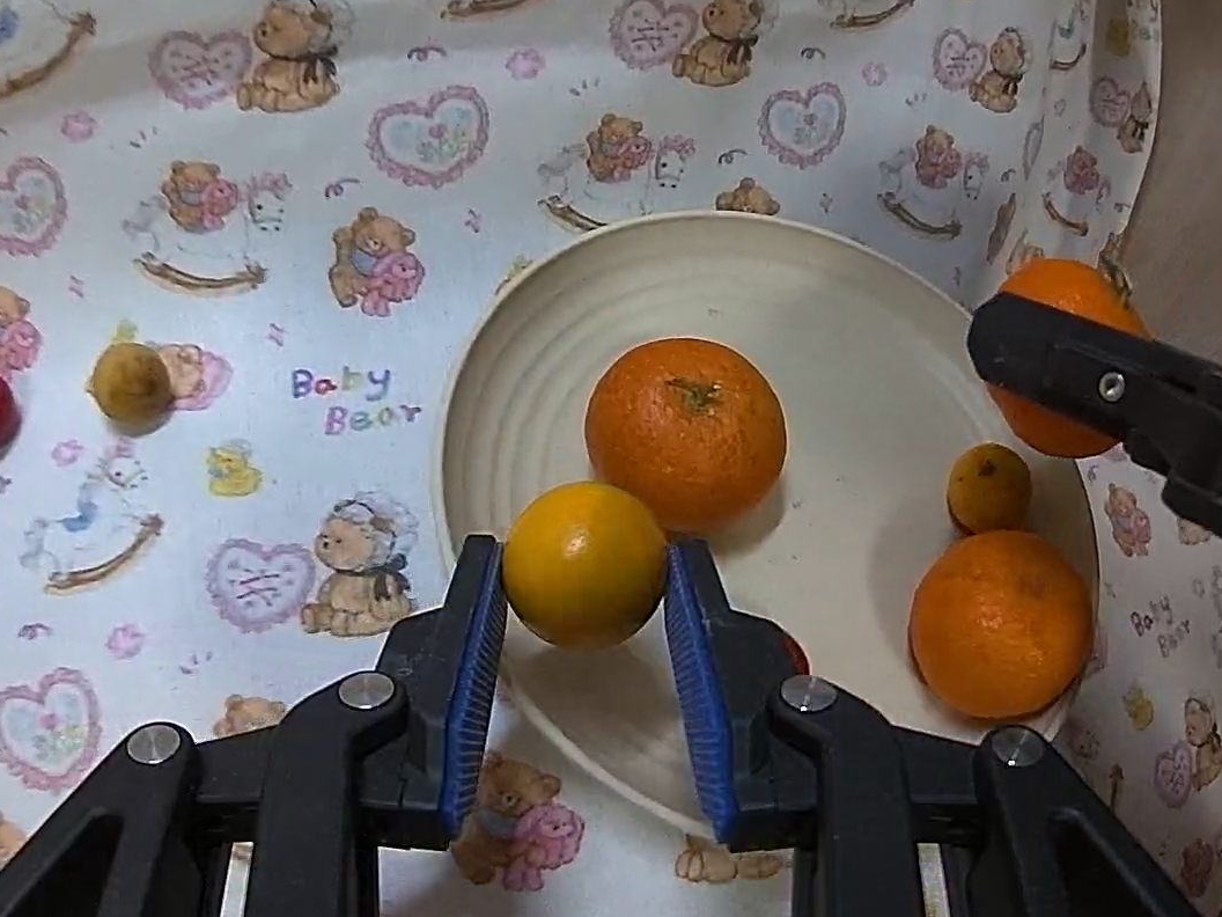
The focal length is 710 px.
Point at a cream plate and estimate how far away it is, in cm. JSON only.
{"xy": [814, 262], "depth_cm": 23.7}
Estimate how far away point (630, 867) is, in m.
0.132
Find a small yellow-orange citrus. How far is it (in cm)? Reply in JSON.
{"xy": [584, 580], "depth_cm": 10.8}
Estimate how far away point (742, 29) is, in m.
0.205
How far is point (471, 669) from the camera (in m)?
0.085
